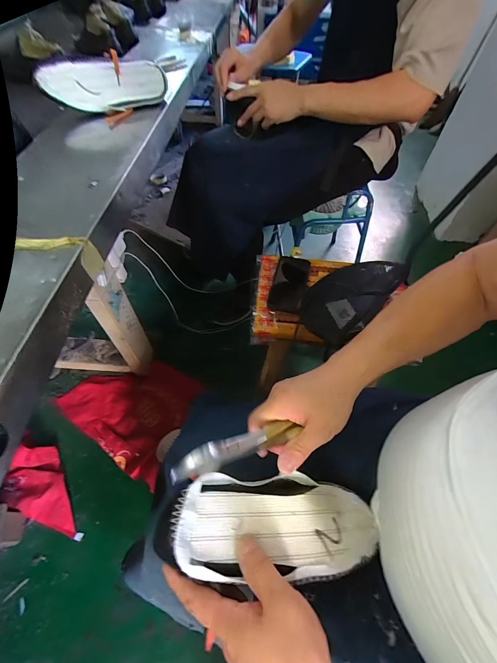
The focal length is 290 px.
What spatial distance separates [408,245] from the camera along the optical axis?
1.394 m

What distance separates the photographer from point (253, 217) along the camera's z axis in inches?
32.29

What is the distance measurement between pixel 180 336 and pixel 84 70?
2.381 feet

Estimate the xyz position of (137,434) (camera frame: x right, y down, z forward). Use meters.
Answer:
(-0.340, 0.316, 0.903)

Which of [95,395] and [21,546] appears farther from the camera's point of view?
[95,395]

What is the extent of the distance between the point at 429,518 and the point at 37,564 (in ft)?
3.024

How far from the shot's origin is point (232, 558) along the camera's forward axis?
26.8 cm

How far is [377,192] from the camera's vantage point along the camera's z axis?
153.4 centimetres

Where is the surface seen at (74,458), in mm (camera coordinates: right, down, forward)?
(-513, 375, 868)

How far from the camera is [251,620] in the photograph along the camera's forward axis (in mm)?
226

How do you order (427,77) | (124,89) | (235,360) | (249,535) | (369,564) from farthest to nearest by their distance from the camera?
(235,360)
(124,89)
(427,77)
(369,564)
(249,535)

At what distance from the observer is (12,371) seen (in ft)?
1.022

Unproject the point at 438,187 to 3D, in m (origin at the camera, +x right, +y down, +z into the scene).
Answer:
(0.981, -0.747, 1.521)

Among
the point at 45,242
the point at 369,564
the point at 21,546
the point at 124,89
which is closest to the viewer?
the point at 369,564

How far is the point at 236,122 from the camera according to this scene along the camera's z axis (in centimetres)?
77.1

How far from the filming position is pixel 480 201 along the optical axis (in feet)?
4.058

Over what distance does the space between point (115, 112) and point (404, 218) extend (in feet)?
4.471

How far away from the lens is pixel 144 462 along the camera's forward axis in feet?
2.755

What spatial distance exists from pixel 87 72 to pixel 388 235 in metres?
1.287

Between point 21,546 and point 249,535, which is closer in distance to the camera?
point 249,535

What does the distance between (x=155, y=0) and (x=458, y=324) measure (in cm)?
196.8

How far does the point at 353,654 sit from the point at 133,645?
0.667 meters
